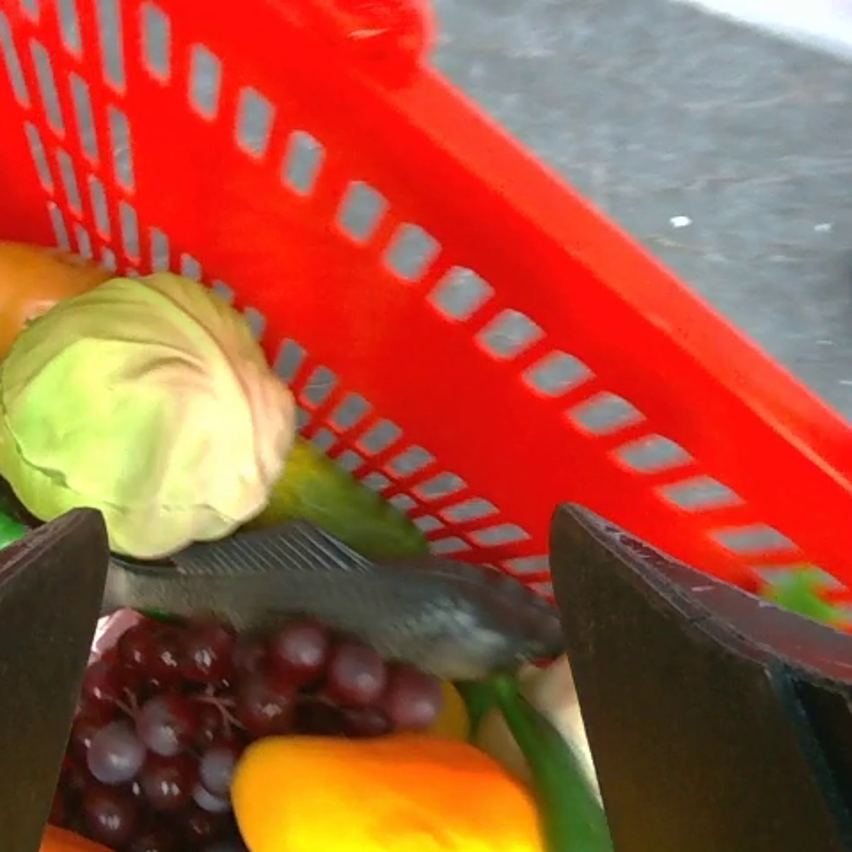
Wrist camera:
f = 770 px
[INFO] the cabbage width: 0.09m
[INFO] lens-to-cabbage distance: 0.22m
